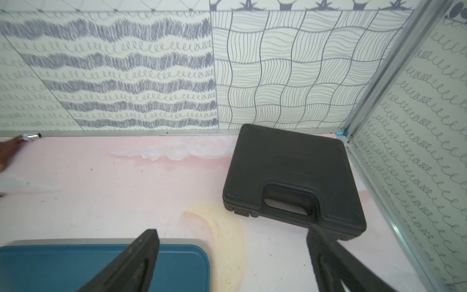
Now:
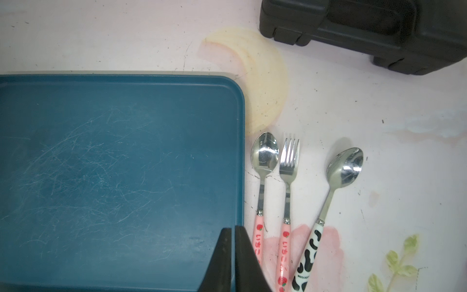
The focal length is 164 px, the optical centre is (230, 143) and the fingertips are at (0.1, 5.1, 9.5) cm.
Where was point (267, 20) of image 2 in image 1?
[226, 204]
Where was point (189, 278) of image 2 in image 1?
out of view
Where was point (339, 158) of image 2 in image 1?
out of view
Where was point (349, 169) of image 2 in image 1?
out of view
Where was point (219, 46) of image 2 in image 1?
[195, 216]
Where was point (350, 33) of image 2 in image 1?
[282, 214]
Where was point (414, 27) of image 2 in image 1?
[319, 214]
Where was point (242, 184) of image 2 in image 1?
out of view
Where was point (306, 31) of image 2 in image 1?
[253, 211]
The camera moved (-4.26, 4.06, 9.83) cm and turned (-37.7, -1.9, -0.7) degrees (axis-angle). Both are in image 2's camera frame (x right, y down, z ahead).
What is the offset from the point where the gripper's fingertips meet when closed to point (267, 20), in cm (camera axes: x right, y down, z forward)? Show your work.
Same point in image 1: (226, 204)
Lens distortion: small, but non-square pixels can throw off triangulation
Estimated depth ~ 20.0 cm
Right of the camera ~ 4.5 cm
Down from the camera ~ -14.1 cm
From the fingertips = (right, down, depth) - fingertips = (4.5, -14.1, 20.0) - (0.1, 5.1, 9.5) = (4.4, -19.2, 10.5) cm
Would the fingertips close on that exact spot? no
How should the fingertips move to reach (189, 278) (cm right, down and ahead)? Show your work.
Same point in image 1: out of view, so can't triangulate
Estimated depth ~ 20.8 cm
Right of the camera ~ -5.3 cm
Down from the camera ~ 16.0 cm
From the fingertips = (right, down, depth) - fingertips = (-5.3, 16.0, 20.8) - (0.1, 5.1, 9.5) = (-5.4, 10.9, 11.3) cm
Would the fingertips close on that exact spot? no
